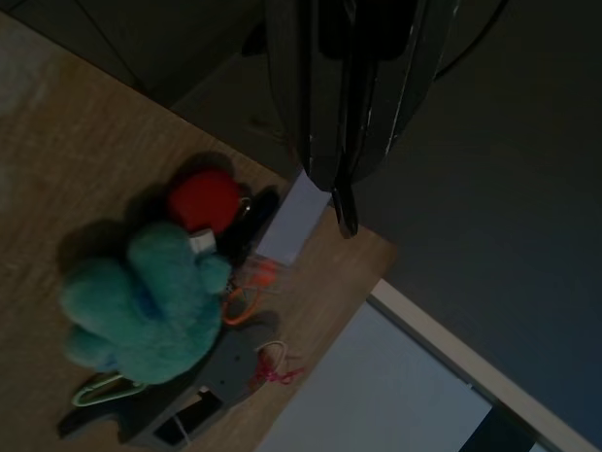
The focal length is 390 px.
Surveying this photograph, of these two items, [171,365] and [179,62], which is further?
[179,62]

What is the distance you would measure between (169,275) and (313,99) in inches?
5.32

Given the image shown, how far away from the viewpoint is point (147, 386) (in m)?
0.247

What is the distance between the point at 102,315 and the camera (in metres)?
0.167

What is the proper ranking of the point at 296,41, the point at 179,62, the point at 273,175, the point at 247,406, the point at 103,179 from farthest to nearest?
the point at 179,62 → the point at 247,406 → the point at 273,175 → the point at 103,179 → the point at 296,41

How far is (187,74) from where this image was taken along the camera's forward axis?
2.934 ft

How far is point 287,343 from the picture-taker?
1.486 ft

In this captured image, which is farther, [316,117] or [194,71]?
[194,71]

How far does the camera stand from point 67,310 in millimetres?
167

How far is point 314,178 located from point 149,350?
14.5cm

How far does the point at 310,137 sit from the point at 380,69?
0.020 m

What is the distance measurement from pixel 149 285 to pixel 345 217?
115mm

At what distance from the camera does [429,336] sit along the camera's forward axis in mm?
593

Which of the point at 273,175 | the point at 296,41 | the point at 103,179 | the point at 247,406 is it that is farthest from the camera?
the point at 247,406

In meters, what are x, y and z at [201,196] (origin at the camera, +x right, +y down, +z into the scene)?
(-0.051, -0.015, 0.196)

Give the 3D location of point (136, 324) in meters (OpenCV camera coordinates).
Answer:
(-0.076, 0.045, 0.176)

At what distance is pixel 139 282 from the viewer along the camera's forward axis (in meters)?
0.180

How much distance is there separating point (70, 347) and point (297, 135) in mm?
163

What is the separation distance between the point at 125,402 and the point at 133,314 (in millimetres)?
109

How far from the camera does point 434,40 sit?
0.065 metres

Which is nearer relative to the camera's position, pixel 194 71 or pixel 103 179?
pixel 103 179

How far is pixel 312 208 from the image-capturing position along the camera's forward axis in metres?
0.273

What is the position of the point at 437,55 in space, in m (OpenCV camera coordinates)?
(0.024, -0.030, 0.068)
